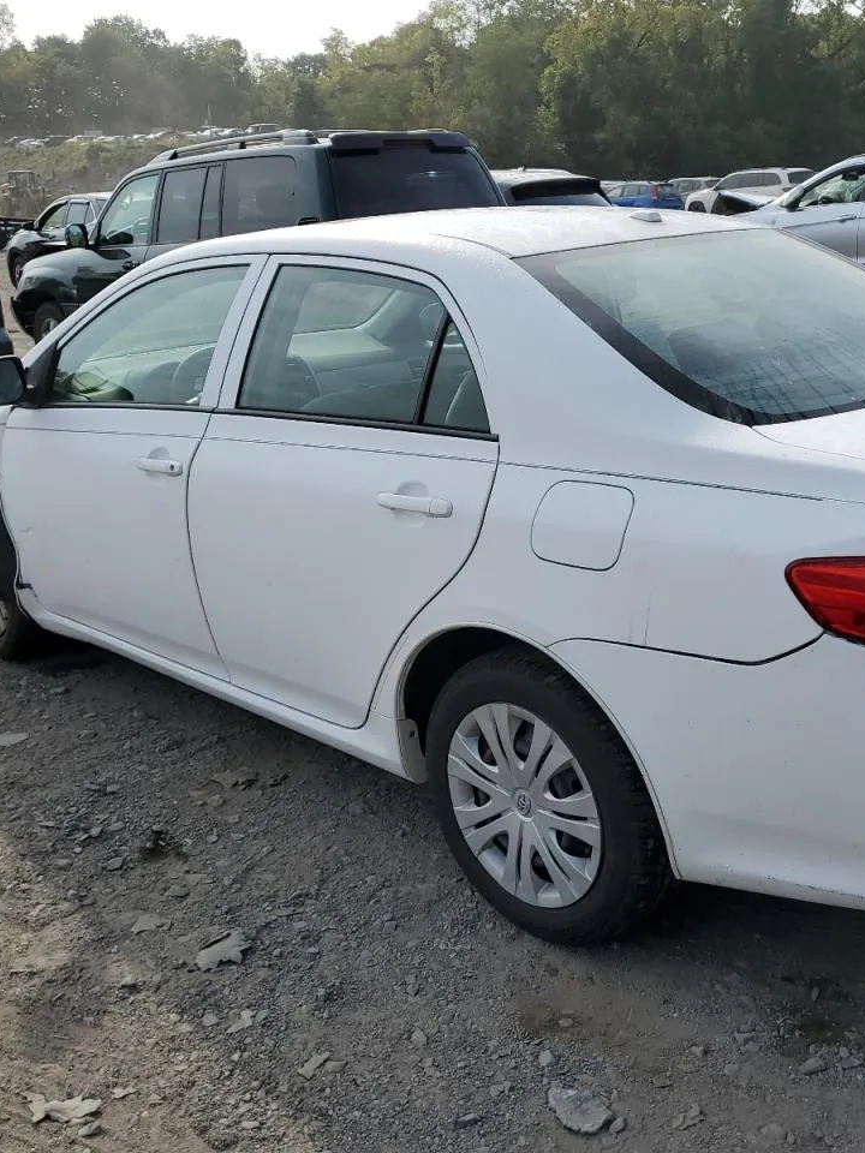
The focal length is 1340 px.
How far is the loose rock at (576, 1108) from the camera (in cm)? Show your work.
Edges: (547, 1103), (614, 1119)
Real size: about 13.4 cm
Size in the image = sqrt((614 - 547)^2 + (1119 - 1103)^2) = 69 px
Depth = focal length * real size / size in the image = 1340 * 13.4 / 69 = 260.2 cm
